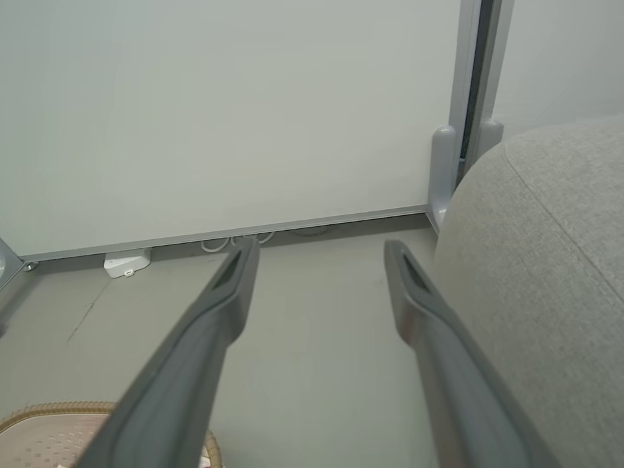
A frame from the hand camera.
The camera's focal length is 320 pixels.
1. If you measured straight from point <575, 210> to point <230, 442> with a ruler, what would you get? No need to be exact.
Roughly 479 mm in a straight line.
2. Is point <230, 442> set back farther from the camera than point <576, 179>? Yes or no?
Yes.
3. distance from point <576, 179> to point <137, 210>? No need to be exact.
It's about 687 mm.
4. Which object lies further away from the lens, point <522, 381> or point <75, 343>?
Point <75, 343>.
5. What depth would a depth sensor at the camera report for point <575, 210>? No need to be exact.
194 mm from the camera.
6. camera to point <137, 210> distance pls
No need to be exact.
Somewhere near 643 mm.
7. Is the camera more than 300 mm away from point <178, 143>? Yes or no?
Yes.
